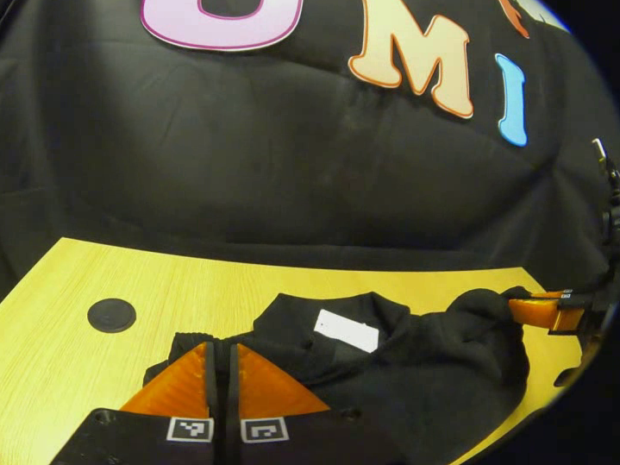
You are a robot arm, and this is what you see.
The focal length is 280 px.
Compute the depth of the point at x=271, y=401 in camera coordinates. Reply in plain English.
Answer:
In camera coordinates, the point at x=271, y=401 has a depth of 9 centimetres.
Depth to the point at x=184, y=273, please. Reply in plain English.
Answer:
The distance from the camera to the point at x=184, y=273 comes out to 29 centimetres.
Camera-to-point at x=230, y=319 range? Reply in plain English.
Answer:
The point at x=230, y=319 sits 25 centimetres from the camera.
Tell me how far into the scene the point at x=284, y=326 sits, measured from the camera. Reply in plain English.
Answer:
Relative to the camera, the point at x=284, y=326 sits at a depth of 27 centimetres.
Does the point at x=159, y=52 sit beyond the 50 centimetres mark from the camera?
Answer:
No.
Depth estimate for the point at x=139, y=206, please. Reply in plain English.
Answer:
The distance from the camera to the point at x=139, y=206 comes out to 38 centimetres.
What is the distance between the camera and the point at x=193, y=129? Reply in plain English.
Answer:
In camera coordinates, the point at x=193, y=129 has a depth of 35 centimetres.
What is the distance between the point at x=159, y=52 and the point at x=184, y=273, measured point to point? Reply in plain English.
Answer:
The estimated distance from the point at x=184, y=273 to the point at x=159, y=52 is 37 centimetres.
